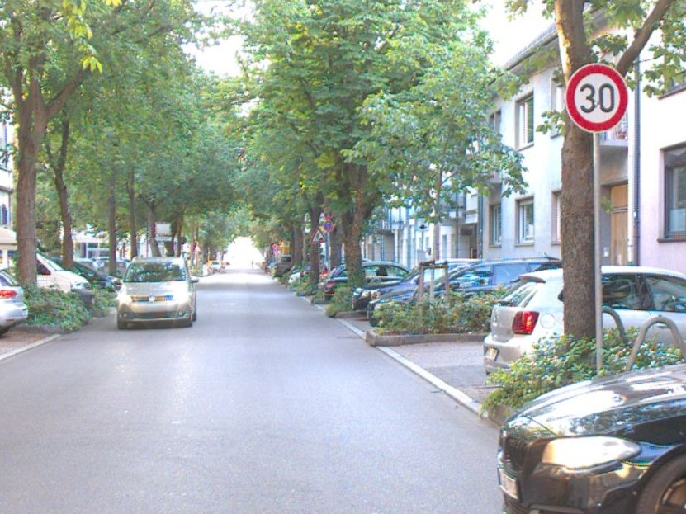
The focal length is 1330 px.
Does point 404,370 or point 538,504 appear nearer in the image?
point 538,504

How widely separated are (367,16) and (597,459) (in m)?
28.8

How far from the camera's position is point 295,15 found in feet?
107

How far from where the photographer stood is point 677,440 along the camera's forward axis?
639 centimetres

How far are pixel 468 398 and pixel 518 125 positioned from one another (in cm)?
3119

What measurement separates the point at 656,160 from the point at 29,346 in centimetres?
1395

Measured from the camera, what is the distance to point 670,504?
6478 mm

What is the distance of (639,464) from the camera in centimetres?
636

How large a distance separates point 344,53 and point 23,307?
1257cm

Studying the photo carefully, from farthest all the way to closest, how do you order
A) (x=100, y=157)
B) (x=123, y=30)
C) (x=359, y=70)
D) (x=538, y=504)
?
(x=100, y=157) → (x=359, y=70) → (x=123, y=30) → (x=538, y=504)

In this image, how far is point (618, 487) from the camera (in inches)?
250

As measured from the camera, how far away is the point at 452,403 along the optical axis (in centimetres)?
1504

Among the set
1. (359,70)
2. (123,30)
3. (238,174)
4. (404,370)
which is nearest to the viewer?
(404,370)

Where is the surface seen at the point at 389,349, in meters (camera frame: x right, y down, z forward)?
(0.84, 1.58, 23.99)

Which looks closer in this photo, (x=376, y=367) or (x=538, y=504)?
(x=538, y=504)

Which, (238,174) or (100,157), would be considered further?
(238,174)

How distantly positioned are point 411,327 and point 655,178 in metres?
7.12

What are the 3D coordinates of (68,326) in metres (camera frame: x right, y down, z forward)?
(-6.23, 1.51, 30.73)

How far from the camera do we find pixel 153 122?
4205cm

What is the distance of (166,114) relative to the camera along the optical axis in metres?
42.5

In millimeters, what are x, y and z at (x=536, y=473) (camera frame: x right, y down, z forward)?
(987, 1058, 6773)

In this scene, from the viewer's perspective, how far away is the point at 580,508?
647cm

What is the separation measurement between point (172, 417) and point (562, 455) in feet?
23.4
